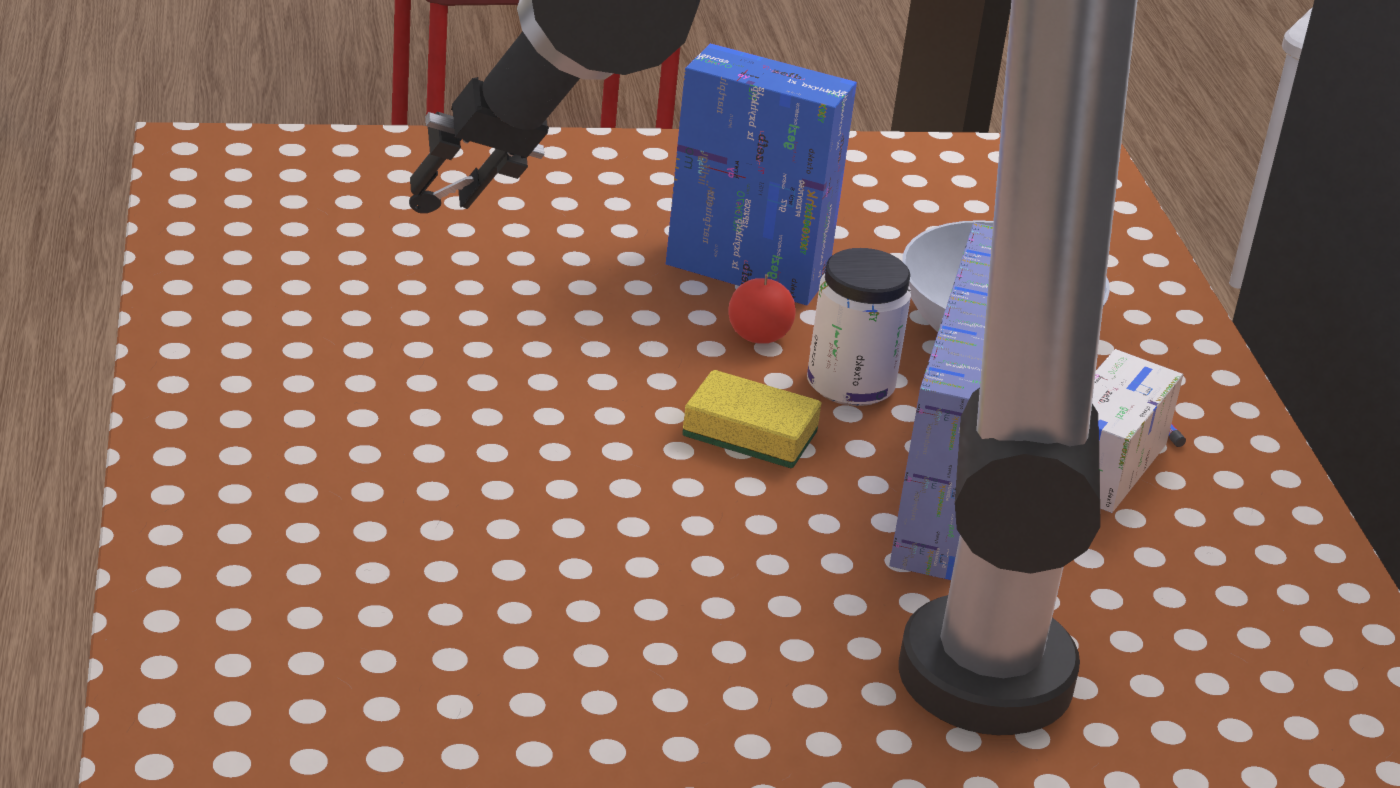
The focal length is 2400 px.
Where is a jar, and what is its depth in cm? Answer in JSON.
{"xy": [859, 326], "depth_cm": 207.6}
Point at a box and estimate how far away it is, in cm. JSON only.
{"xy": [940, 420], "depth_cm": 185.2}
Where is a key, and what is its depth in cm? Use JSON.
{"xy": [433, 199], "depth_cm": 166.4}
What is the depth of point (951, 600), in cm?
178.2
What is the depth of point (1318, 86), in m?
2.573
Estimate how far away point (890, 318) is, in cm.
207.8
